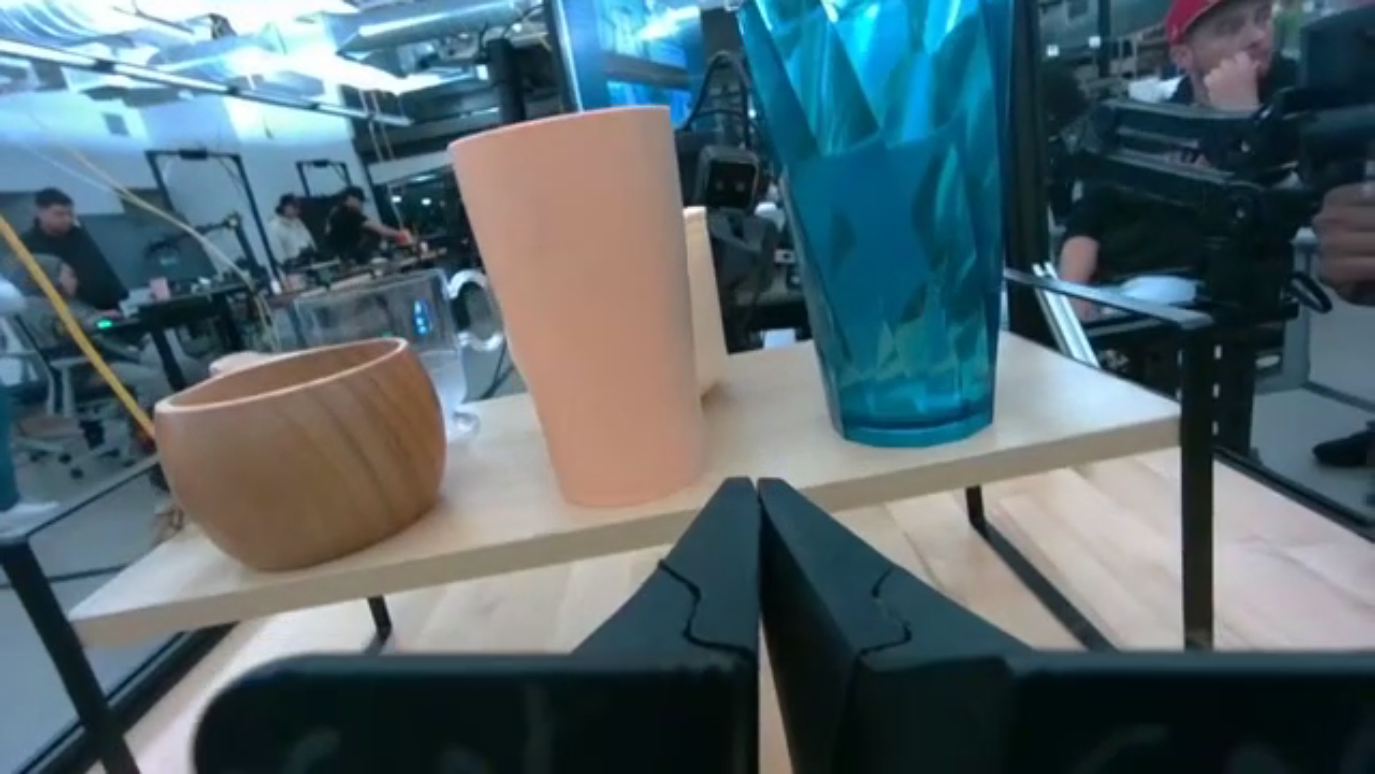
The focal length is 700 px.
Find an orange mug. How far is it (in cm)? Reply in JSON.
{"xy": [585, 304], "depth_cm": 22.4}
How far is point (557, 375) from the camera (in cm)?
23.7
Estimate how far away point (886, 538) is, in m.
0.46
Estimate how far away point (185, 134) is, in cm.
389.6
